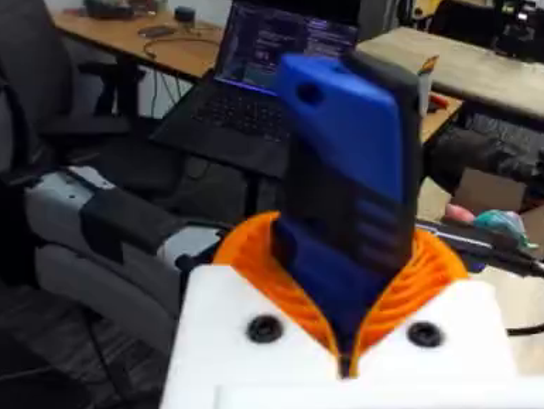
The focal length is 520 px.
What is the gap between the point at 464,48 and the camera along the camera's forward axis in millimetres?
2576

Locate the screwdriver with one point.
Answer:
[348, 164]

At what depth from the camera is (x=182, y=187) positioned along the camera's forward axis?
8.155ft

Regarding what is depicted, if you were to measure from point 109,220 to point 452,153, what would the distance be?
2347 mm

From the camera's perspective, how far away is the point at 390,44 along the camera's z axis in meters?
2.39

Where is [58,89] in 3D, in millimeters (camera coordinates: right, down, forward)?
(-678, -369, 1736)

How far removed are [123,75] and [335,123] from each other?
2010 millimetres

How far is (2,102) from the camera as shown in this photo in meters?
2.02

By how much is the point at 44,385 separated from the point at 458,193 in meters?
1.22

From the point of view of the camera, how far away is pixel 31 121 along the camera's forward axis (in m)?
1.51

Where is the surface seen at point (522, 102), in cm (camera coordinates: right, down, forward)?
(97.9, -39.9, 191.8)

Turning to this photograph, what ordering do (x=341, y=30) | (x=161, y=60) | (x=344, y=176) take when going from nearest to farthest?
(x=344, y=176) < (x=341, y=30) < (x=161, y=60)

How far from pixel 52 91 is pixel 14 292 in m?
0.68

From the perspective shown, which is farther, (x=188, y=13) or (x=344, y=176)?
(x=188, y=13)

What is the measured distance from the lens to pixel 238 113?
1.12m

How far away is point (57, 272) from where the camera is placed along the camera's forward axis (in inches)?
19.37

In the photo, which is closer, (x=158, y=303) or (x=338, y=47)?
(x=158, y=303)

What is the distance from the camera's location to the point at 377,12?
2.83 meters
